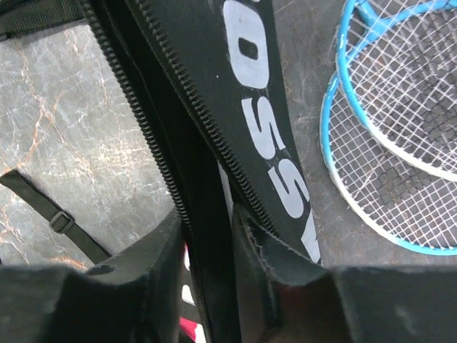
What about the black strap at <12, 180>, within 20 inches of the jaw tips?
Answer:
Yep
